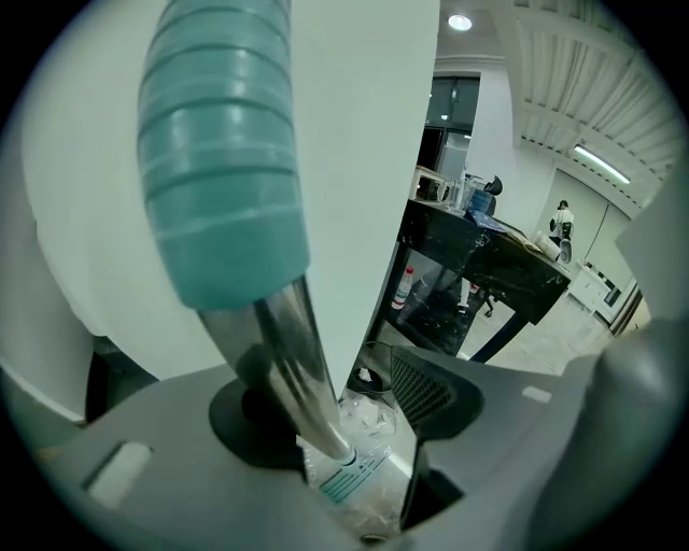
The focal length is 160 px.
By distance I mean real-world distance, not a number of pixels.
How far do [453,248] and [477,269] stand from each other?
0.289 ft

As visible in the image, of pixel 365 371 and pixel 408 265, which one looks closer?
pixel 408 265

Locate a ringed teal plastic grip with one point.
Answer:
(221, 161)

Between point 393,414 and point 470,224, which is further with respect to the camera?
point 393,414

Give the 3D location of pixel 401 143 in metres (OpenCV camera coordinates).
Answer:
(0.034, -0.081, 0.086)

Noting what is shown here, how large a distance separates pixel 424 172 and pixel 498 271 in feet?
5.104

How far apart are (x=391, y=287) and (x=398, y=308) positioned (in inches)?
6.00

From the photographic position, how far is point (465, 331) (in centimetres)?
67.2

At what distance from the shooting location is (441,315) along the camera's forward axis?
75.5 centimetres

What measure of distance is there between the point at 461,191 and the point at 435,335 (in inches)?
23.64

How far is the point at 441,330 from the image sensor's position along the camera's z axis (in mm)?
680

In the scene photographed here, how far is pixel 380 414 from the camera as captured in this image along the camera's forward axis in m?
0.432

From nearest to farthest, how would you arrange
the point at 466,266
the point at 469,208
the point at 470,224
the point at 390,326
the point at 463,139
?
the point at 470,224 < the point at 466,266 < the point at 469,208 < the point at 390,326 < the point at 463,139

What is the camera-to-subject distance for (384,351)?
2.843 feet

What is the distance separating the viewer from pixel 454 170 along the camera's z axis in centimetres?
393.5

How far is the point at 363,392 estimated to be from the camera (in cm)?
50.9

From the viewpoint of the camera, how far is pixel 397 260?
602 mm

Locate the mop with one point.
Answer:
[285,354]

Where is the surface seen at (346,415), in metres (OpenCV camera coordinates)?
(-0.005, 0.470, 0.415)
